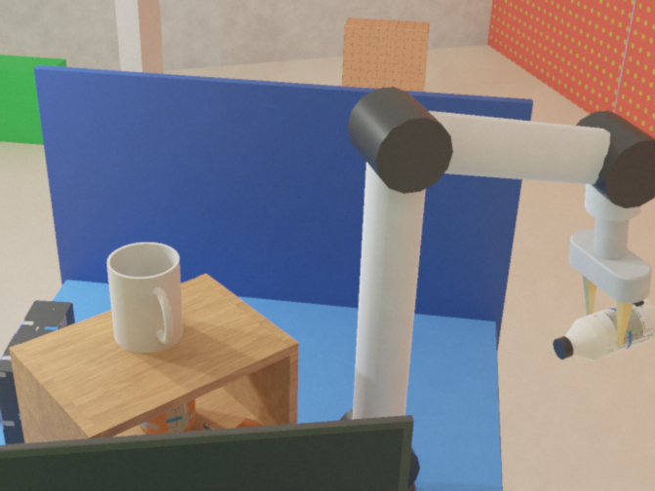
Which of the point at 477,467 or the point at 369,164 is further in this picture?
the point at 477,467

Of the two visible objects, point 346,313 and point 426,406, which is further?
point 346,313

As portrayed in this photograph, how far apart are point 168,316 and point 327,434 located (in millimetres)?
296

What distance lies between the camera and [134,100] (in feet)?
5.377

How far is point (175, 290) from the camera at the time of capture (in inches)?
43.11

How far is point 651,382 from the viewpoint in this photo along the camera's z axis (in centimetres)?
263.9

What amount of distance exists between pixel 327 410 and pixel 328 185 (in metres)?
0.398

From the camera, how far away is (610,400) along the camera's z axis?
2.563 m

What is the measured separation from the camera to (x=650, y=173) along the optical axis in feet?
3.775

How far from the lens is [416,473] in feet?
4.199

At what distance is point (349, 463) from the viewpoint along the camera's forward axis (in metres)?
0.850

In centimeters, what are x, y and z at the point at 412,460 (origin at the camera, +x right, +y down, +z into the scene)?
(11.3, 28.6, 126.5)

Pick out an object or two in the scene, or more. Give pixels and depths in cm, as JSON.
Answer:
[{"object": "bottle", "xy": [603, 333], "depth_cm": 129.2}, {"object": "mug", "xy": [145, 296], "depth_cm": 106.9}]

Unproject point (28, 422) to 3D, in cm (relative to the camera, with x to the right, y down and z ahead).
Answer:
(-36.0, 21.3, 113.6)

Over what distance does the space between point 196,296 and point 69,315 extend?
0.251m

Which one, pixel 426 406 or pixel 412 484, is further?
pixel 426 406

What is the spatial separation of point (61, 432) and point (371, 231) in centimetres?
41.6

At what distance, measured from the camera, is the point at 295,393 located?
3.833 feet
